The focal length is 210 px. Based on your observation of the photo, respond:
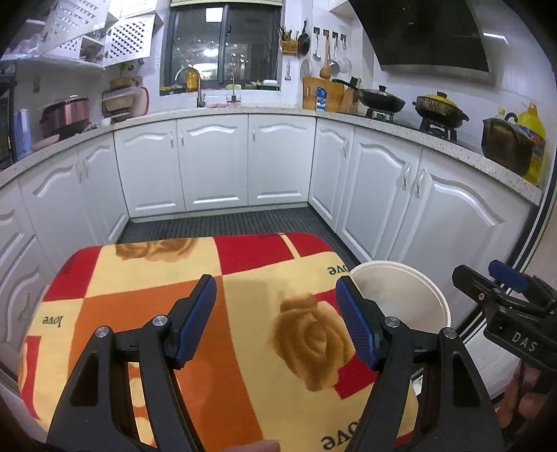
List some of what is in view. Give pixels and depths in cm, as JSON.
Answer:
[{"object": "table", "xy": [244, 382], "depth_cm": 18.5}]

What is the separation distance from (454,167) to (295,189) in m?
1.185

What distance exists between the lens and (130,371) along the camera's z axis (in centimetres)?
16.5

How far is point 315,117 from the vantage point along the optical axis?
4.297 feet

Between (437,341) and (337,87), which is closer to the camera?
(437,341)

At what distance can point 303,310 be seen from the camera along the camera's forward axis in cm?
27.6

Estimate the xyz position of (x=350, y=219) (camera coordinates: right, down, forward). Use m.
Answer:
(0.407, -0.041, 1.121)

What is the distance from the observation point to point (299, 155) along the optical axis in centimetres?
143.7

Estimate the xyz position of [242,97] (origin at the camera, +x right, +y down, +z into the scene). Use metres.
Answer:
(-0.285, -1.100, 1.556)

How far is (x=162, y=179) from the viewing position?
1.267 m

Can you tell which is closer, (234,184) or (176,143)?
(176,143)

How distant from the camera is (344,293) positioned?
0.103 meters

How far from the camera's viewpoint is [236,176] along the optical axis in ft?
4.620

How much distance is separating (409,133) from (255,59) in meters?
1.655

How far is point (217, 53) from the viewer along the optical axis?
1.404 m

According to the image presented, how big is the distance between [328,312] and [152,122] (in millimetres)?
1376

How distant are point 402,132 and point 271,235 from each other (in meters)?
0.635

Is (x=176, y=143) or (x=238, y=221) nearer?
(x=176, y=143)
